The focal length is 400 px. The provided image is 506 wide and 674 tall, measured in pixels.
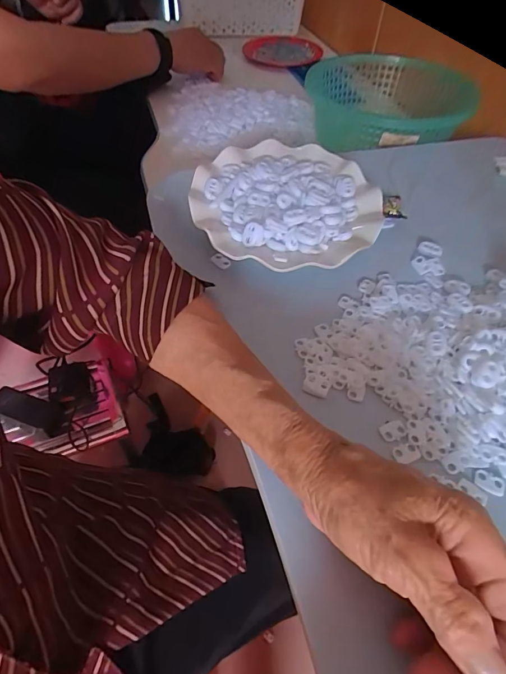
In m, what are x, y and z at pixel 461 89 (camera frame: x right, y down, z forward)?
(0.294, -0.347, 0.561)

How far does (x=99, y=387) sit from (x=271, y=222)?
689 mm

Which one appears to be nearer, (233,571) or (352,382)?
(352,382)

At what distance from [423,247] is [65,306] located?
312 millimetres

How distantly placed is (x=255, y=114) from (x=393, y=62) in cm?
21.0

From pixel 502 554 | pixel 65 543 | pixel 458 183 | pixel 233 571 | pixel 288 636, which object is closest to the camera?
pixel 502 554

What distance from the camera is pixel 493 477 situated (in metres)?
0.258

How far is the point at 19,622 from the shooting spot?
9.48 inches

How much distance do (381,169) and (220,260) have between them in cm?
25.6

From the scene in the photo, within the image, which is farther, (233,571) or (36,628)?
(233,571)

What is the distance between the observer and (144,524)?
367mm

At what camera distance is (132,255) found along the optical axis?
0.278 metres

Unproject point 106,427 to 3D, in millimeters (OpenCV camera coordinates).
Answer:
(-297, 183, 809)

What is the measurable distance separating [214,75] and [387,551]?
84.7 cm

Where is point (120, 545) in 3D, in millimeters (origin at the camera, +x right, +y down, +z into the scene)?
(-115, 181, 346)

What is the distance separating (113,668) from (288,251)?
360 millimetres

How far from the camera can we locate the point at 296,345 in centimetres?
31.1

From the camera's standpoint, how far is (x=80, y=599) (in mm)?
308

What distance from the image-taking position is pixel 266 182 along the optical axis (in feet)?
1.261

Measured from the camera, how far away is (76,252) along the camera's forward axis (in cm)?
25.7

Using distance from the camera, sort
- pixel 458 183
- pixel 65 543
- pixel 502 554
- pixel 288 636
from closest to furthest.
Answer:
pixel 502 554
pixel 65 543
pixel 458 183
pixel 288 636

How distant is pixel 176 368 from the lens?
0.864ft

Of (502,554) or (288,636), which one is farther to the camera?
(288,636)
